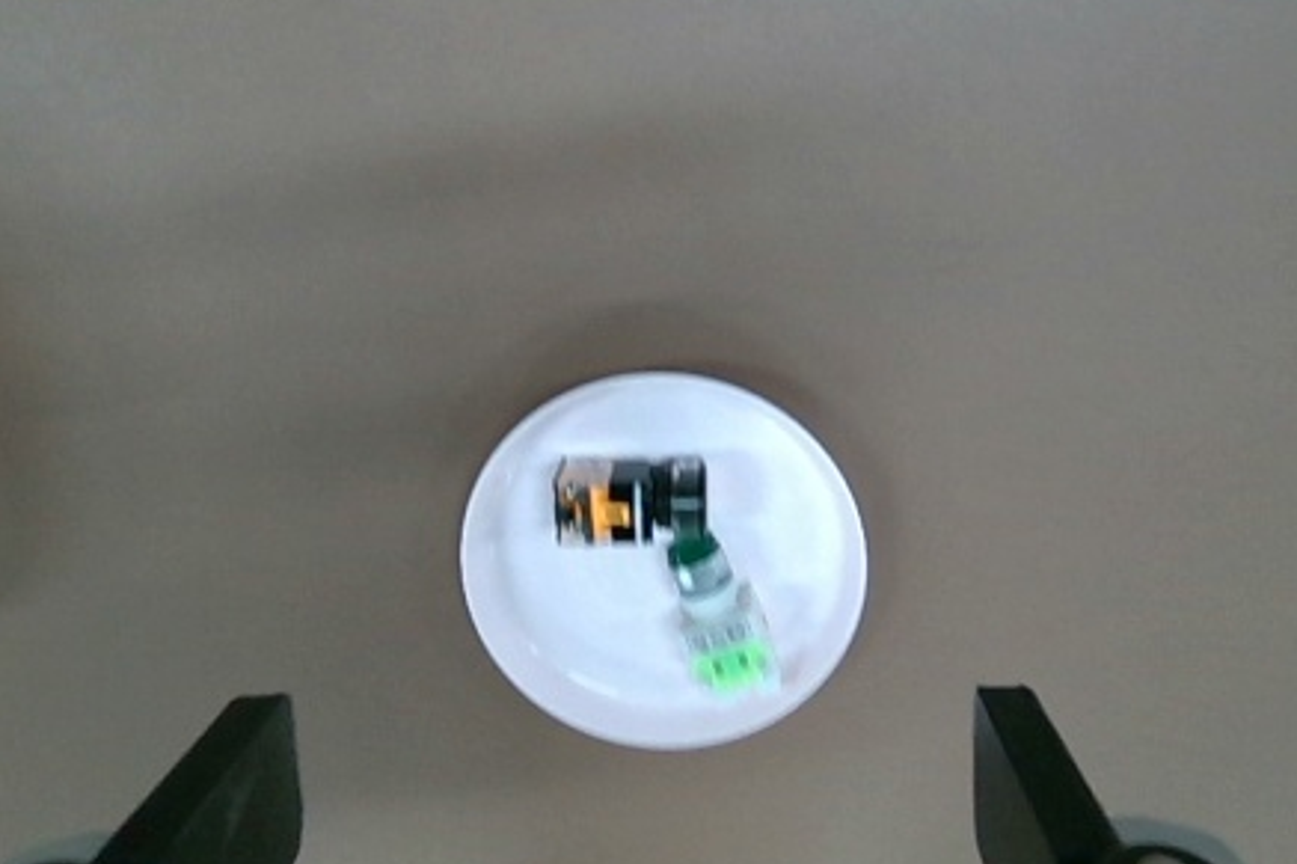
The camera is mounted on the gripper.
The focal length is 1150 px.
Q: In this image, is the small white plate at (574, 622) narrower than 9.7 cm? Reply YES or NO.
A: NO.
